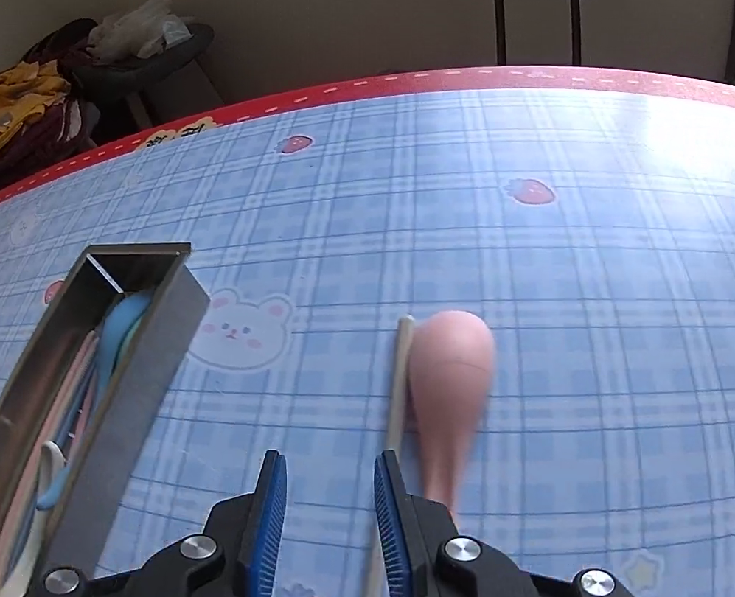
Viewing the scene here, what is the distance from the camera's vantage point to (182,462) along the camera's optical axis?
0.632 feet

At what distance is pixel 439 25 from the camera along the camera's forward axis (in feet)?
3.033

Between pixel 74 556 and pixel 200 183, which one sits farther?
pixel 200 183

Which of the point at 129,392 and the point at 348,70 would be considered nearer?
the point at 129,392

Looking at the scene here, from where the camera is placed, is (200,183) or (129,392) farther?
(200,183)

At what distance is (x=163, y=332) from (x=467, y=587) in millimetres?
191

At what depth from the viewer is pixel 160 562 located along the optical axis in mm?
65

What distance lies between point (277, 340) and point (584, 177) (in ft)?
0.683

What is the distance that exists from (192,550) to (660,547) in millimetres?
167

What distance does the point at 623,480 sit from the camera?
15.1 centimetres

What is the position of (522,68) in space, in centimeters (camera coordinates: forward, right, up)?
(35.5, 14.1, 20.8)

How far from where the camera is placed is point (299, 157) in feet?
1.062

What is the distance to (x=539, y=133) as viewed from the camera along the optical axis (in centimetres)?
29.0

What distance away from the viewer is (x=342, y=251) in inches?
10.02

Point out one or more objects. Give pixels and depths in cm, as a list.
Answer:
- grey chopstick (396,410): 18.5 cm
- pink spoon (448,388): 17.4 cm
- bench (662,373): 17.3 cm

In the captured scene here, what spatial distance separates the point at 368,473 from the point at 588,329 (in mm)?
119

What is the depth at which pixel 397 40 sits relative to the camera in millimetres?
968

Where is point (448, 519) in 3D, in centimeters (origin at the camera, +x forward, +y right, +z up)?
(9.0, 1.9, -4.8)
